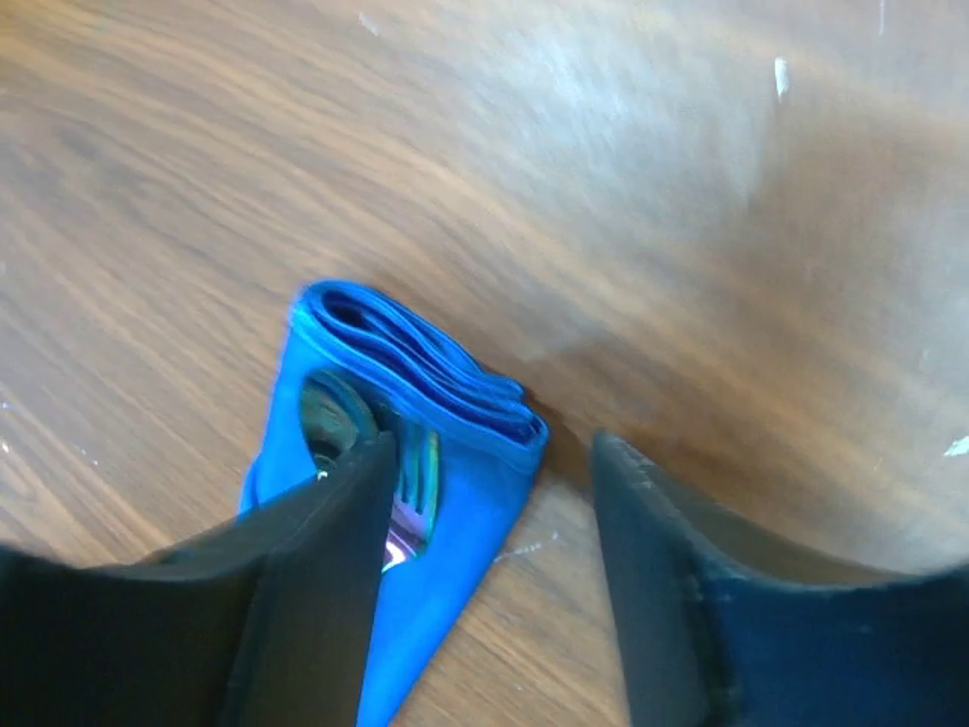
Question: The blue cloth located at (x=348, y=329), relative to the gripper: left side or right side?
Answer: left

Question: Advance the TCP 2 cm along its approach direction: would it remain short of the blue cloth located at (x=348, y=329)?
Answer: yep

